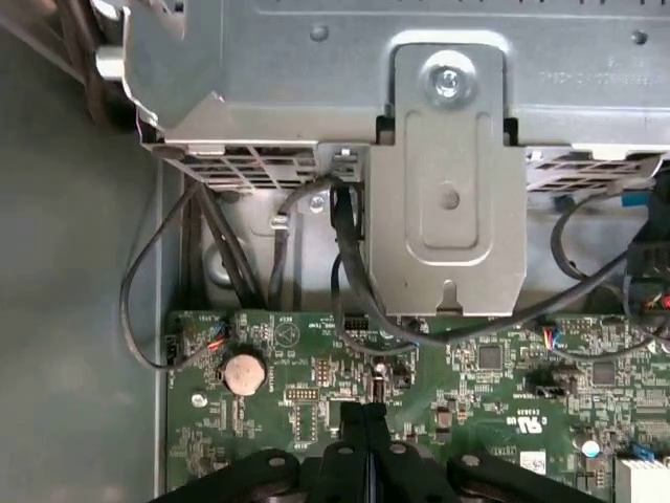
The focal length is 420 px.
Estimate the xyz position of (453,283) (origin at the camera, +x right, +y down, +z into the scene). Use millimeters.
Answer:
(37, 8, 127)

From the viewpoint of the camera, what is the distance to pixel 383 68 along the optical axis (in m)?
0.128

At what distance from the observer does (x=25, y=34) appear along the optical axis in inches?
4.49

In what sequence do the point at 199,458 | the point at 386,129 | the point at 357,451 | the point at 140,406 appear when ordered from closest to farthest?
the point at 357,451 → the point at 386,129 → the point at 140,406 → the point at 199,458

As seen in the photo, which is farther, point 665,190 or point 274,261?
point 274,261

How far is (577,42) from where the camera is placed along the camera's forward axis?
0.421 feet

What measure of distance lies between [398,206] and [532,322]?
4.86 inches

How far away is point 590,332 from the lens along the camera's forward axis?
20.9 cm

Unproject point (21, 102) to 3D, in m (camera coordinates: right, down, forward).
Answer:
(-0.086, -0.042, 0.113)

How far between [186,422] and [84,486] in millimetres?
65

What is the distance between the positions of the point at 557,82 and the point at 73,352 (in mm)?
179

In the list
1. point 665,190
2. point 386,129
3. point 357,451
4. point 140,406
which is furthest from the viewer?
point 140,406

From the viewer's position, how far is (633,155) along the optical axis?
14.5 cm

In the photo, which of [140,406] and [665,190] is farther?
[140,406]

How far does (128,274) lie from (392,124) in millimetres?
121

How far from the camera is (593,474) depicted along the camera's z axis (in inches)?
8.16

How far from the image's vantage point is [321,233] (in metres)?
0.224

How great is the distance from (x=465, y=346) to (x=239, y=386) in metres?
0.114

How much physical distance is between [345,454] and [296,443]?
0.373 feet

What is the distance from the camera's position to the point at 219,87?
0.127 metres

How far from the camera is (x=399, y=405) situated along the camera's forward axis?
0.682 ft

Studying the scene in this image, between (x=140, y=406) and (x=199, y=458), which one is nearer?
(x=140, y=406)

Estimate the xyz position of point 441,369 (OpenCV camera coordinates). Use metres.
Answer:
(0.055, 0.057, 0.208)
